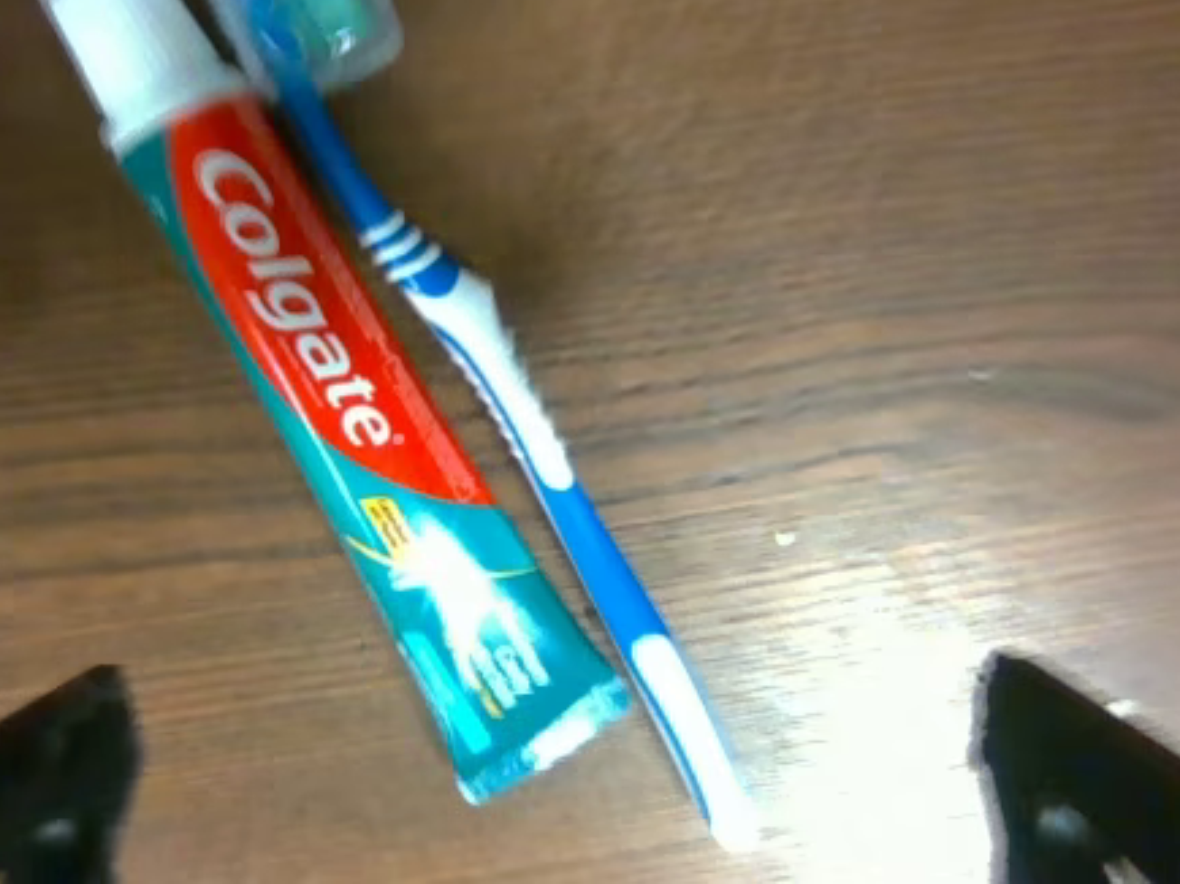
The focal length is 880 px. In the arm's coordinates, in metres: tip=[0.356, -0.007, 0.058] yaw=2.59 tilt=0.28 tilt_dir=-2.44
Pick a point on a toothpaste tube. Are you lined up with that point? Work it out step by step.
Toothpaste tube: pixel (519, 681)
Where the gripper would land: (499, 557)
Error right in the picture ≈ 0.003 m
Error up in the picture ≈ -0.023 m
Picture right, in the arm's axes = (cos(yaw), sin(yaw)) = (cos(2.59), sin(2.59)) = (-0.852, 0.524)
Picture up, in the arm's axes = (-sin(yaw), cos(yaw)) = (-0.524, -0.852)
Move = error right · picture right + error up · picture up = 0.003 · (-0.852, 0.524) + (-0.023) · (-0.524, -0.852) = (0.009, 0.021) m
New position = tip + move = (0.356, -0.007) + (0.009, 0.021) = (0.365, 0.014) m
Distance to move = √(0.009² + 0.021²) = 0.023 m
Lined up (within 0.02 m)? 0.023 ≥ 0.02, so no
